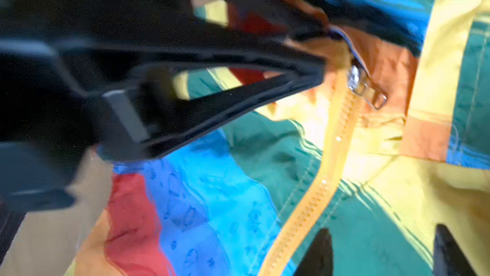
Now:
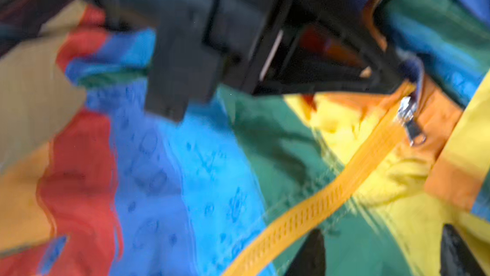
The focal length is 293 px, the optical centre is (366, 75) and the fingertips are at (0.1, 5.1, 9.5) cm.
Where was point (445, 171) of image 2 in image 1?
[414, 128]
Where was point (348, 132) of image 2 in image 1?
[312, 119]
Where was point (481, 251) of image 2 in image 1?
[463, 200]
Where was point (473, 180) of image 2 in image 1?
[441, 128]
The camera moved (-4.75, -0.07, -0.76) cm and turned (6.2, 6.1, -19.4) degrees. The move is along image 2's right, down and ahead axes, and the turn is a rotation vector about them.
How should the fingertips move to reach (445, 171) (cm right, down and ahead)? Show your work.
Match in image 1: (414, 128)
Lens distortion: small
Without the rotation = (414, 128) rotated by (-6.2, -6.1, 19.4) degrees = (358, 168)
Disparity in x = 358 - 445 = -87 px
Pixels from centre = 358 - 366 = -8 px
Depth = (focal length * move right - pixels from centre * move ahead) / disparity = (293 * (-4.75) - (-8) * (-0.76)) / (-87) = (-1391.75 - 6.08) / (-87) = -1397.83 / (-87) = 16.1 cm
Right of the camera ~ 4.3 cm
Down from the camera ~ 4.9 cm
From the fingertips = (right, down, depth) - fingertips = (4.3, 4.9, 16.1) - (0.1, 5.1, 9.5) = (4.2, -0.2, 6.6) cm
Between the fingers? no
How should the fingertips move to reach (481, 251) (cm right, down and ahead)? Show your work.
Match in image 1: (463, 200)
Lens distortion: small
Without the rotation = (463, 200) rotated by (-6.2, -6.1, 19.4) degrees = (381, 257)
Disparity in x = 381 - 481 = -100 px
Pixels from centre = 381 - 366 = 15 px
Depth = (focal length * move right - pixels from centre * move ahead) / disparity = (293 * (-4.75) - 15 * (-0.76)) / (-100) = (-1391.75 - (-11.4)) / (-100) = -1380.35 / (-100) = 13.8 cm
Right of the camera ~ 5.4 cm
Down from the camera ~ 7.8 cm
From the fingertips = (right, down, depth) - fingertips = (5.4, 7.8, 13.8) - (0.1, 5.1, 9.5) = (5.3, 2.7, 4.3) cm
Between the fingers? no
